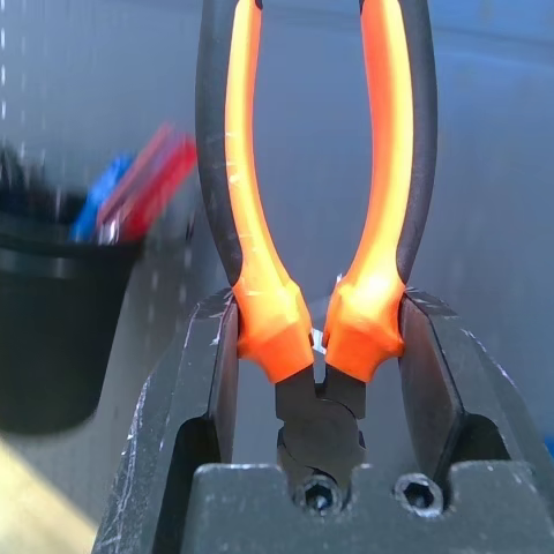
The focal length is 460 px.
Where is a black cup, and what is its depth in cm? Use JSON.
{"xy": [49, 293], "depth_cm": 20.3}
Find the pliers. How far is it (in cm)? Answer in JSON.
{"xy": [321, 441], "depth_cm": 11.3}
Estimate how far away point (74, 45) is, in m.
0.294
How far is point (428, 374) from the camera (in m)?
0.092
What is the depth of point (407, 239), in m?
0.107
